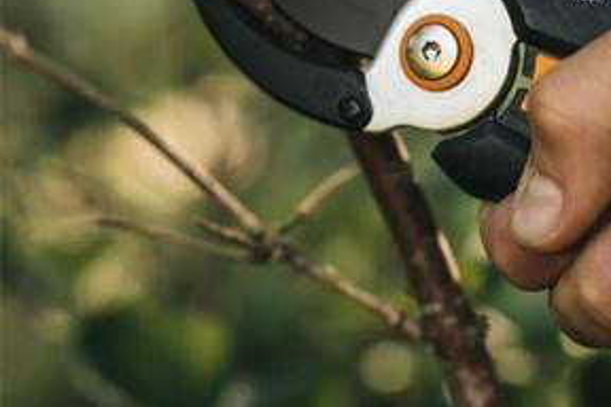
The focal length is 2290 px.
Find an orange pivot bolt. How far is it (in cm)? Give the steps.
Location: (435, 51)
Edges: (431, 90), (440, 15)
Size in the image = √((440 − 431)² + (90 − 15)²) = 76 px
Actual size ≈ 1.7 cm
Depth = focal length × actual size ÷ size in the image = 2290 × 1.7 ÷ 76 = 51.2 cm
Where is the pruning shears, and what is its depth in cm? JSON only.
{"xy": [486, 119], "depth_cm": 52.9}
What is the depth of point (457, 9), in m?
0.53
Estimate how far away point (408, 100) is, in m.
0.52
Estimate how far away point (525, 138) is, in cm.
52.9
